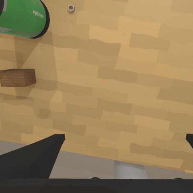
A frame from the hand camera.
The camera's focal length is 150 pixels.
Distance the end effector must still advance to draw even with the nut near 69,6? Roughly 178 mm.
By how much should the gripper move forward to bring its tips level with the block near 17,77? Roughly 147 mm.
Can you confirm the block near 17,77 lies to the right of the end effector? no
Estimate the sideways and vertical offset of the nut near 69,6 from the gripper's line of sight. 82 mm left and 143 mm up, then it's aligned.
